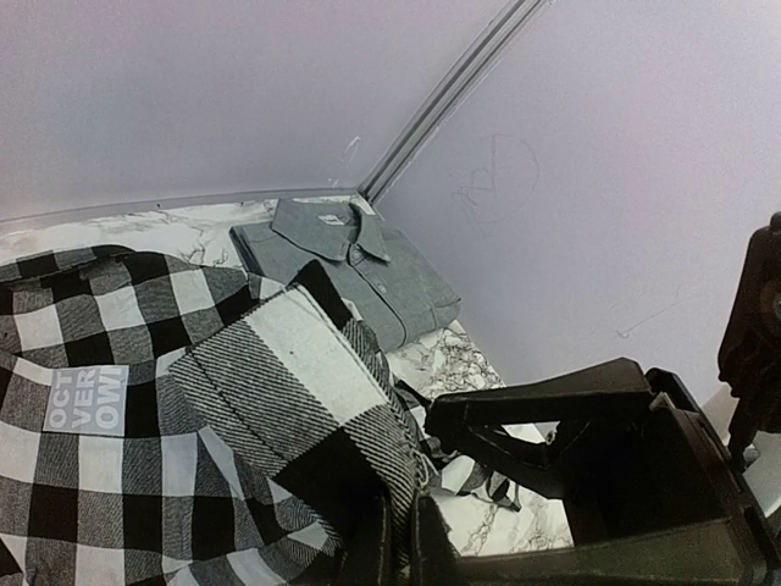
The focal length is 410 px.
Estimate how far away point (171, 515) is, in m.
0.239
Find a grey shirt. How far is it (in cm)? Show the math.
Position in the image: (378, 271)
Edge pixels: (273, 219), (448, 323)
Apparent span = sqrt((448 - 273)^2 + (323 - 219)^2) = 204 px
Actual span: about 26.7 cm
Depth = focal length * actual span / apparent span = 410 * 26.7 / 204 = 53.7 cm
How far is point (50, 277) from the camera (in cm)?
26.9
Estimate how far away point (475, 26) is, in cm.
50.0
